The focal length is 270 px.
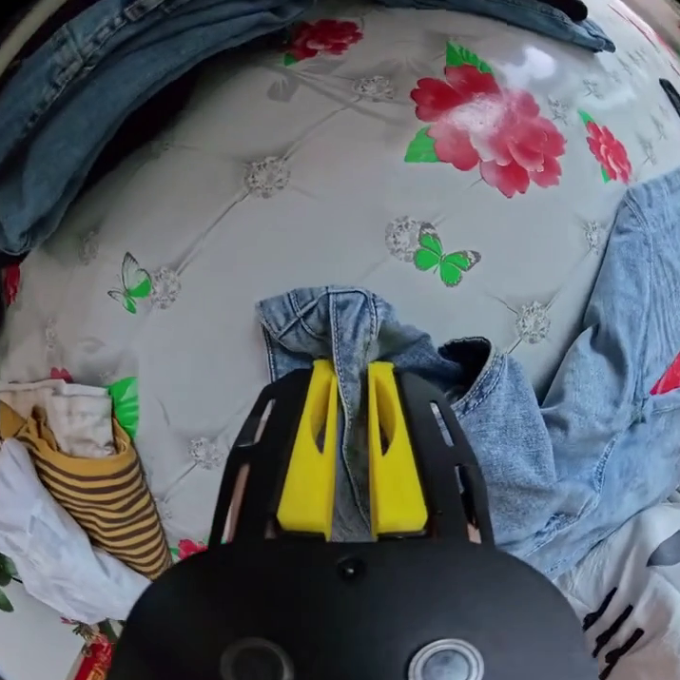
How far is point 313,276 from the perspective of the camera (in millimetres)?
219

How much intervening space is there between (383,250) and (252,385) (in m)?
0.16

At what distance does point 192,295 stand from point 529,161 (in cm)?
35.3

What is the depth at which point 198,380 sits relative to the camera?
0.763ft

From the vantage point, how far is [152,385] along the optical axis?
0.771ft

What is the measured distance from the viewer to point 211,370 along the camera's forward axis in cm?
23.1

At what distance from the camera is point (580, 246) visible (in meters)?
0.20

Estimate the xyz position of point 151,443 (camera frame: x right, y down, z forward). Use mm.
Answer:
(-214, 111, 244)

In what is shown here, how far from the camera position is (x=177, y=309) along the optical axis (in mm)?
225

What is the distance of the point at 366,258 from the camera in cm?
21.5

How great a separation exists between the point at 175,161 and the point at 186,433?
10.86 inches

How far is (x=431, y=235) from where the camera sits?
21.0 cm

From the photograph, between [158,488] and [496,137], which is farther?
[158,488]

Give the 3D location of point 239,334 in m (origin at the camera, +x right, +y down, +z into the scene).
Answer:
(-0.089, -0.006, 0.226)

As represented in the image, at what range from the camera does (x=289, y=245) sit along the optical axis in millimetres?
216

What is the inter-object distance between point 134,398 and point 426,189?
0.35 metres

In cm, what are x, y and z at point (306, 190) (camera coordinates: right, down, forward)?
(-3.0, -12.8, 21.0)

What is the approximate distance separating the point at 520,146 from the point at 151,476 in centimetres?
54.8

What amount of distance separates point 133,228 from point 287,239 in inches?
6.75
